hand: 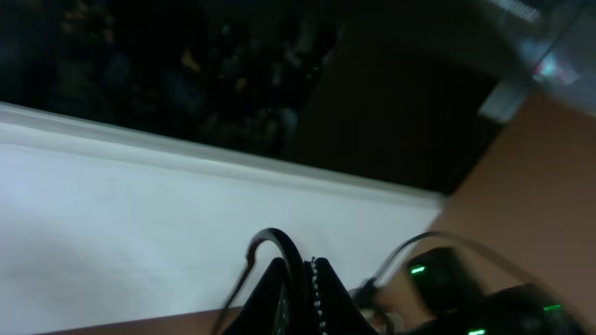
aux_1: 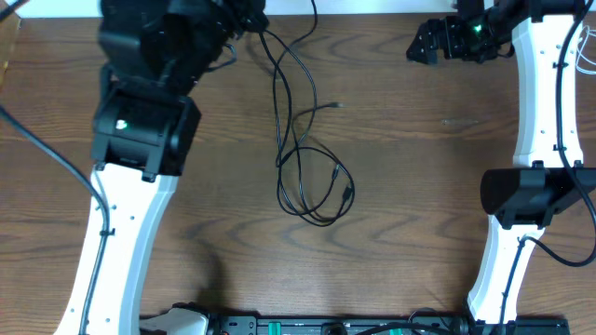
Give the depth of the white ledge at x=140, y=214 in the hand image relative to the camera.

18.1 inches

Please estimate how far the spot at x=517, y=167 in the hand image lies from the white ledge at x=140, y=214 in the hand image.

35.1 inches

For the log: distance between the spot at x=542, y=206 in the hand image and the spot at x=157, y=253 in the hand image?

34.5 inches

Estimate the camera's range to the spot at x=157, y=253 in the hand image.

20.4 inches

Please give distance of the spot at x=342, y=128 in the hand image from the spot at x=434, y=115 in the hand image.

11.6 inches

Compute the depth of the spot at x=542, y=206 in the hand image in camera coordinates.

29.2 inches

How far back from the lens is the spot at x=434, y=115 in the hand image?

31.6 inches

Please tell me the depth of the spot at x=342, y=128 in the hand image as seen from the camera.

26.8 inches

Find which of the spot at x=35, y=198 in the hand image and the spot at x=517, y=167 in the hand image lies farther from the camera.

the spot at x=517, y=167 in the hand image

